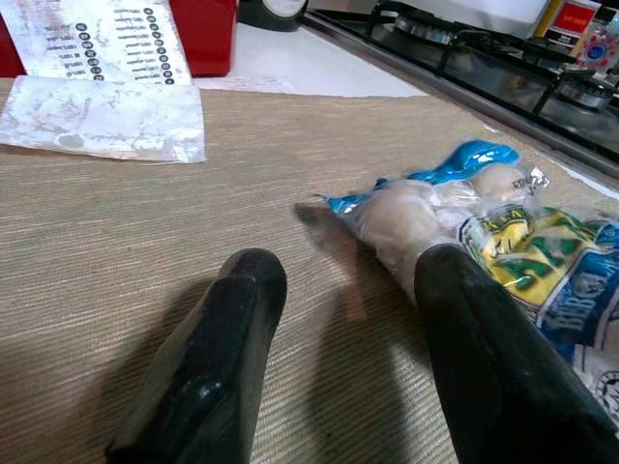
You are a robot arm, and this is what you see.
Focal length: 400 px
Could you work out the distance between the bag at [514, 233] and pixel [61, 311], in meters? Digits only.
0.145
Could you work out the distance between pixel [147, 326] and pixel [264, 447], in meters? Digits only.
0.045
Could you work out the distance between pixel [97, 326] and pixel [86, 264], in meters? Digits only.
0.024
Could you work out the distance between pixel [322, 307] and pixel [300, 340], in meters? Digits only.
0.015
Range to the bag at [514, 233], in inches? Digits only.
5.5
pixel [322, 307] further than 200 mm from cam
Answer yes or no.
no
